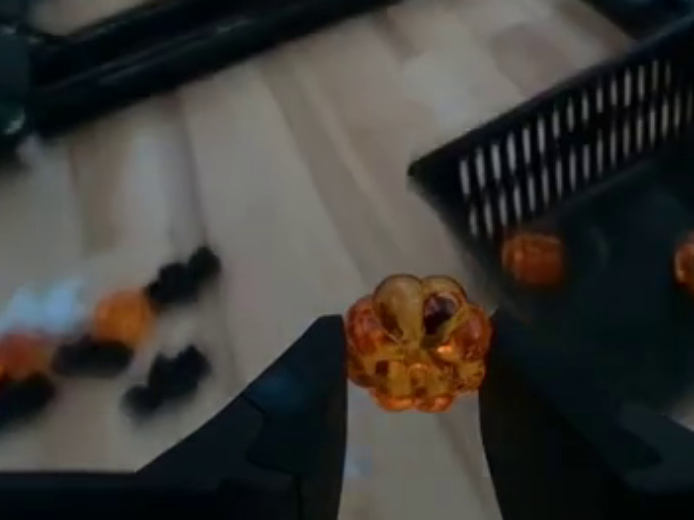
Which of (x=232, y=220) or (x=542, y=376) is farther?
(x=232, y=220)

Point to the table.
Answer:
(242, 153)

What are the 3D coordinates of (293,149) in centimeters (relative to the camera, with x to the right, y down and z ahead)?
(-2.6, -5.5, 31.5)

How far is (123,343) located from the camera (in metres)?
0.257

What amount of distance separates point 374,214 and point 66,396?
0.145m

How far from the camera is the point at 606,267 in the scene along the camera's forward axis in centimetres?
23.9

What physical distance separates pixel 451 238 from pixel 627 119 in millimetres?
83

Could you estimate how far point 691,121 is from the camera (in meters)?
0.266

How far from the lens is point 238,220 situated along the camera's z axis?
29.3cm

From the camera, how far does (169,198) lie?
311mm

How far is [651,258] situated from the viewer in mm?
238

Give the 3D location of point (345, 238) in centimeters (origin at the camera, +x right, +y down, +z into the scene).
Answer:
(-0.1, -0.9, 27.5)

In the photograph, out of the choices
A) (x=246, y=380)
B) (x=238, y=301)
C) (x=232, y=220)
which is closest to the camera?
(x=246, y=380)

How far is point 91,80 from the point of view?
353 mm

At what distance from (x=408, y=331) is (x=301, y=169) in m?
0.218

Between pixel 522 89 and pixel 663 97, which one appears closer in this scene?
pixel 663 97

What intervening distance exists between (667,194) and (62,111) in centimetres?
30.6

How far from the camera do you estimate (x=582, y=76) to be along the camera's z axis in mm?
231
